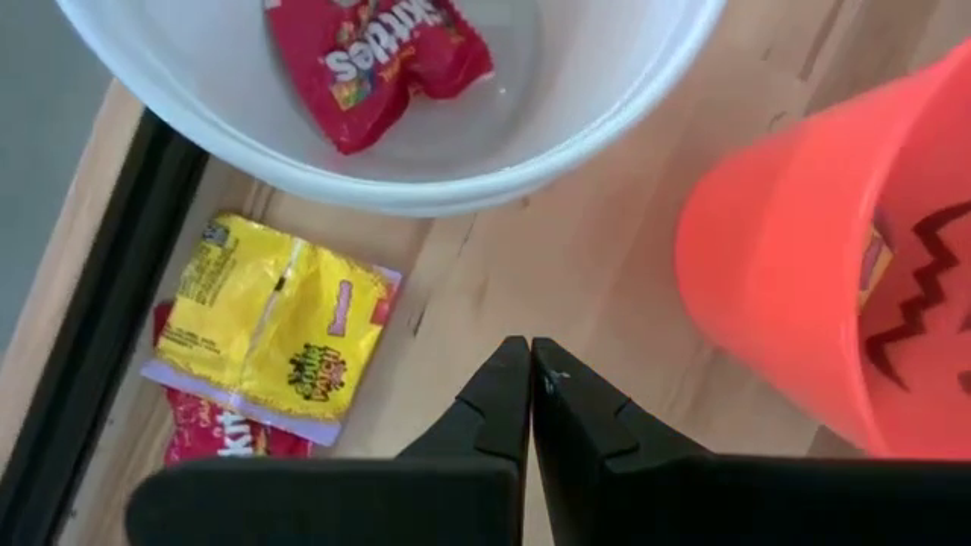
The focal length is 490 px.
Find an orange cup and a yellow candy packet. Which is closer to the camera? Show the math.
Orange cup: at (753, 293), depth ≈ 16.0 cm
Yellow candy packet: at (281, 308), depth ≈ 20.2 cm
Comparison: 16.0 < 20.2
Closer to the camera: orange cup
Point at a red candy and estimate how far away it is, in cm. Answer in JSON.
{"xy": [372, 52], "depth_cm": 17.9}
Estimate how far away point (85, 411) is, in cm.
20.0
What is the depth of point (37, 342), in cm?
19.2
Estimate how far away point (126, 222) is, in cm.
18.7
